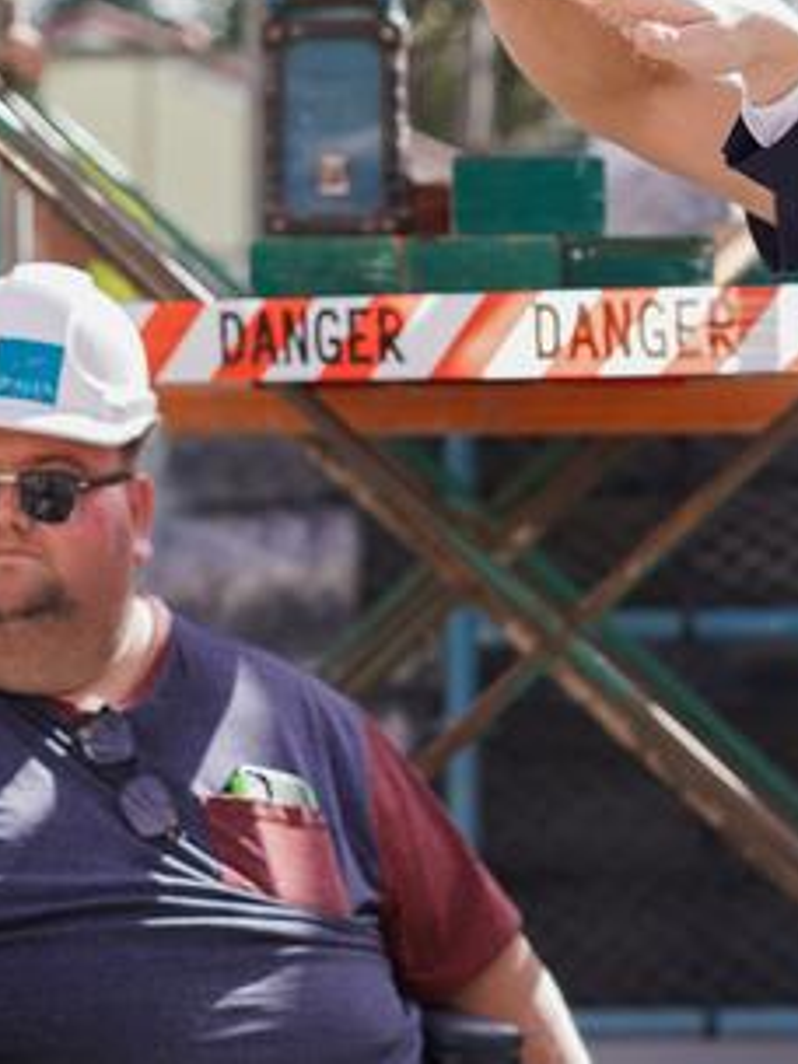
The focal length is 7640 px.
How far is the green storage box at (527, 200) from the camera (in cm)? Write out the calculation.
Edge pixels: (451, 196), (605, 197)
Real size: about 22.4 cm
Size in the image = sqrt((605 - 451)^2 + (197 - 196)^2) = 154 px
Distance from the camera = focal length * real size / size in the image = 7640 * 22.4 / 154 = 1111.3 cm
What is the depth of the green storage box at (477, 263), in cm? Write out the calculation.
Edge pixels: (407, 266), (565, 261)
Real size: about 22.6 cm
Size in the image = sqrt((565 - 407)^2 + (266 - 261)^2) = 158 px
Distance from the camera = focal length * real size / size in the image = 7640 * 22.6 / 158 = 1092.8 cm
